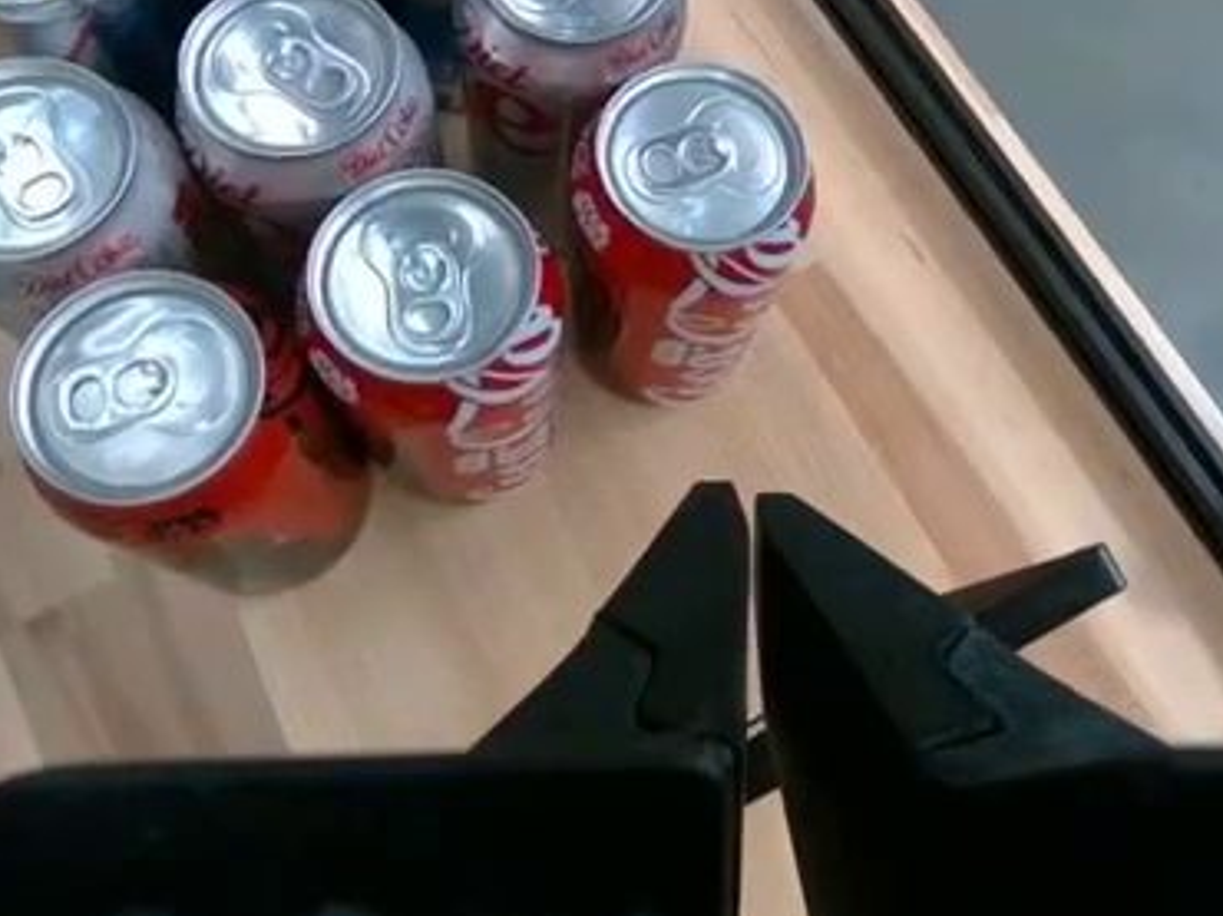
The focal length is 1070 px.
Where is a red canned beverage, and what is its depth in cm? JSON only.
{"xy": [434, 276], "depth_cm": 25.1}
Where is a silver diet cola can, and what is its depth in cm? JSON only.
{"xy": [302, 110], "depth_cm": 26.2}
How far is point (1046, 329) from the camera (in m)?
0.45
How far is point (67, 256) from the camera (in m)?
0.24
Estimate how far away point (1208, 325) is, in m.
1.44
